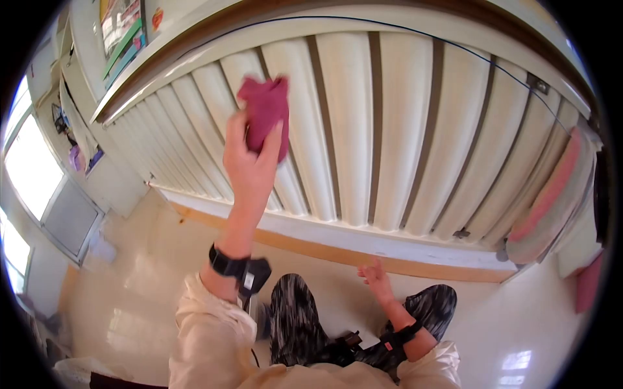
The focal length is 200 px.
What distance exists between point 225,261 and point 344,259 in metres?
0.666

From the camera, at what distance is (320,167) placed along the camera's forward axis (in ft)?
1.343

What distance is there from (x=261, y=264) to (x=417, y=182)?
31.6 cm

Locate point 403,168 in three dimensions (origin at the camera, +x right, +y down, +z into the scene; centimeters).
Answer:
(17.9, -5.0, 32.9)

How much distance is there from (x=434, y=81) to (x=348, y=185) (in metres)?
0.275

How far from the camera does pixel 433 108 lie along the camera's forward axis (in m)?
0.226

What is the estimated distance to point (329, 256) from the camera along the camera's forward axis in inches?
33.61

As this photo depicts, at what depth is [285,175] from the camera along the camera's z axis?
0.473 m

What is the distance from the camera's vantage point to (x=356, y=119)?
0.292 m

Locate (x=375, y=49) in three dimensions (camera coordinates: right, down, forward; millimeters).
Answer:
(91, -192, 196)

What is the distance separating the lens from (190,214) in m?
1.414

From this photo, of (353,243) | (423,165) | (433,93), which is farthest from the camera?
(353,243)

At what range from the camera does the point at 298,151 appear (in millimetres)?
391

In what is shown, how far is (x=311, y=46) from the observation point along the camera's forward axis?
0.219m

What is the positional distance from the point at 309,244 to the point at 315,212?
32.7 centimetres

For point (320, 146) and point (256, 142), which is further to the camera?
point (320, 146)

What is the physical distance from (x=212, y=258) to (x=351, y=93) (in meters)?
0.316

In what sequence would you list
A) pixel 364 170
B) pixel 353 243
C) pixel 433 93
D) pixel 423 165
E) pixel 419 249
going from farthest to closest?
pixel 353 243 > pixel 419 249 > pixel 364 170 > pixel 423 165 > pixel 433 93

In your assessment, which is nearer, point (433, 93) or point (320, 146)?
point (433, 93)

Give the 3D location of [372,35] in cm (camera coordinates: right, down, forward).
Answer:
(8.5, -20.4, 18.1)

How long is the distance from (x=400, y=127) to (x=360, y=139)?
0.243ft

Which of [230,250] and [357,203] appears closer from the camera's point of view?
[230,250]

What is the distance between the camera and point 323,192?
0.471m
